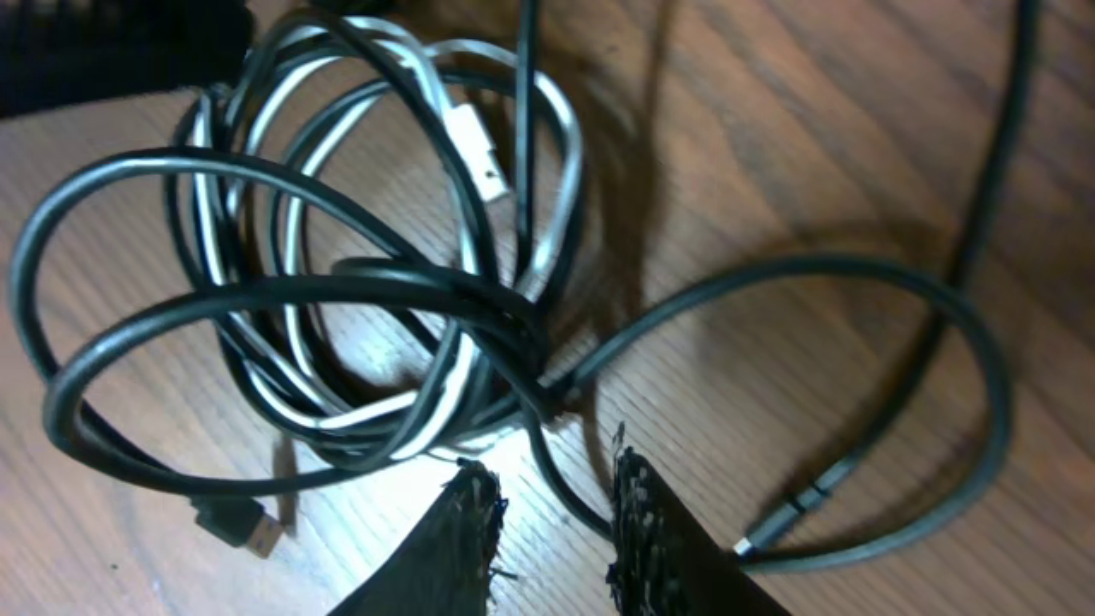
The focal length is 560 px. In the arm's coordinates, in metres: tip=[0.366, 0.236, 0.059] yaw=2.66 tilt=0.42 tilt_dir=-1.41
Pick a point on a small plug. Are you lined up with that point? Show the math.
Small plug: at (804, 503)
Where the gripper would land: (603, 405)
Gap right in the picture ≈ 0.055 m
Gap up in the picture ≈ -0.022 m
Picture right, in the arm's axes = (cos(yaw), sin(yaw)) = (cos(2.66), sin(2.66)) = (-0.886, 0.463)
Picture up, in the arm's axes = (-sin(yaw), cos(yaw)) = (-0.463, -0.886)
Move = gap right · picture right + gap up · picture up = 0.055 · (-0.886, 0.463) + (-0.022) · (-0.463, -0.886) = (-0.039, 0.045) m
Target = tip + move = (0.366, 0.236) + (-0.039, 0.045) = (0.327, 0.281) m
Distance to move = √((-0.039)² + 0.045²) = 0.060 m
Lined up (within 0.02 m)? 0.060 ≥ 0.02, so no
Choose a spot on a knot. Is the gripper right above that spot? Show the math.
Knot: at (520, 349)
Where the gripper would land: (603, 405)
Gap right in the picture ≈ -0.012 m
Gap up in the picture ≈ 0.022 m
Picture right, in the arm's axes = (cos(yaw), sin(yaw)) = (cos(2.66), sin(2.66)) = (-0.886, 0.463)
Picture up, in the arm's axes = (-sin(yaw), cos(yaw)) = (-0.463, -0.886)
Move = gap right · picture right + gap up · picture up = -0.012 · (-0.886, 0.463) + 0.022 · (-0.463, -0.886) = (0.000, -0.025) m
Target = tip + move = (0.366, 0.236) + (0.000, -0.025) = (0.366, 0.211) m
Distance to move = √(0.000² + (-0.025)²) = 0.025 m
Lined up (within 0.02 m)? 0.025 ≥ 0.02, so no
